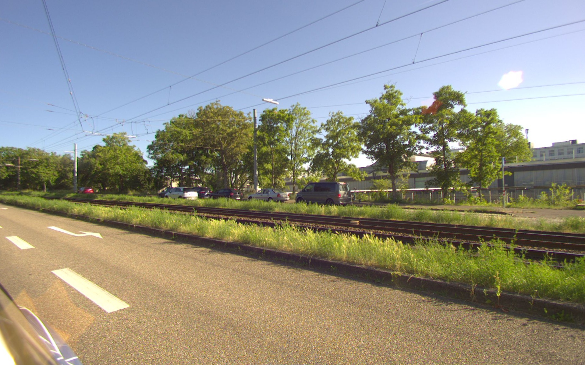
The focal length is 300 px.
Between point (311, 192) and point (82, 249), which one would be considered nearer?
point (82, 249)

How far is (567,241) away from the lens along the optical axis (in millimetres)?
8332

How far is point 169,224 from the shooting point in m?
9.32

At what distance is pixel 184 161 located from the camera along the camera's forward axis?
49.3 m

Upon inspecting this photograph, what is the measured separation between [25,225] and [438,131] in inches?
1132

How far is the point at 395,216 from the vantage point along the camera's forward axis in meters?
12.9

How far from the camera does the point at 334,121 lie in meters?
34.2

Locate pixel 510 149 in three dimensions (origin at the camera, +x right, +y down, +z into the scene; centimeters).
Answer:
(5794, -803, 7924)

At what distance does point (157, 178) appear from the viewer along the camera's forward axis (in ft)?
190

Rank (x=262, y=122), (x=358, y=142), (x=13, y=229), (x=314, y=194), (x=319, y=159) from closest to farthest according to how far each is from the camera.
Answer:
(x=13, y=229) < (x=314, y=194) < (x=358, y=142) < (x=319, y=159) < (x=262, y=122)

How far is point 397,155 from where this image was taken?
991 inches

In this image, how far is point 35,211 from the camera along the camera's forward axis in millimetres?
20150

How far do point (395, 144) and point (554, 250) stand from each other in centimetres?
1855

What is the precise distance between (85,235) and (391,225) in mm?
10532

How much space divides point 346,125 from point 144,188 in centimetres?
4501

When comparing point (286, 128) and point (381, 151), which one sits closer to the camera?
point (381, 151)

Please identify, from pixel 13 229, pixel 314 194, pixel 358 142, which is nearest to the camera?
pixel 13 229

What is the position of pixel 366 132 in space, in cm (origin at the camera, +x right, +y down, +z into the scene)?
(626, -381, 2430)

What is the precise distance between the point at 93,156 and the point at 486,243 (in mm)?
70582

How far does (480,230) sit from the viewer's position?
971 centimetres

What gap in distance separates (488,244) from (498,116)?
819 inches

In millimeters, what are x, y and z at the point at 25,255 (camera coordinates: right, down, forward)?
(-5824, 1611, 6748)

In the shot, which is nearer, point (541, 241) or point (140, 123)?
point (541, 241)
